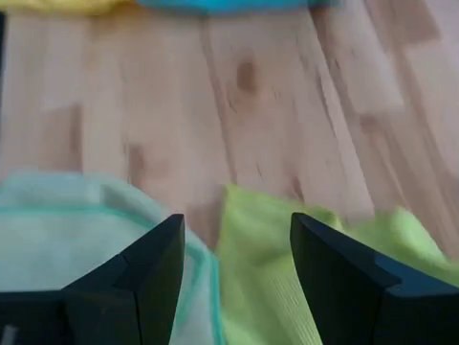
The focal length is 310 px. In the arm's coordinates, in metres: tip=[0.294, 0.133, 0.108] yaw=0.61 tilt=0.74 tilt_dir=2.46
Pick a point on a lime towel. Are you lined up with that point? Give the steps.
Lime towel: pixel (283, 273)
Spot straight below the gripper: (268, 255)
Error right in the image ≈ 0.010 m
Error up in the image ≈ -0.013 m
Image right, in the arm's axes = (cos(yaw), sin(yaw)) = (cos(0.61), sin(0.61)) = (0.820, 0.573)
Image up, in the arm's axes = (-sin(yaw), cos(yaw)) = (-0.573, 0.820)
Move = error right · image right + error up · image up = 0.010 · (0.820, 0.573) + (-0.013) · (-0.573, 0.820) = (0.016, -0.005) m
Goal = tip + move = (0.294, 0.133) + (0.016, -0.005) = (0.310, 0.128) m
Distance to move = √(0.016² + (-0.005)²) = 0.017 m
Lined up (within 0.02 m)? 0.017 < 0.02, so yes
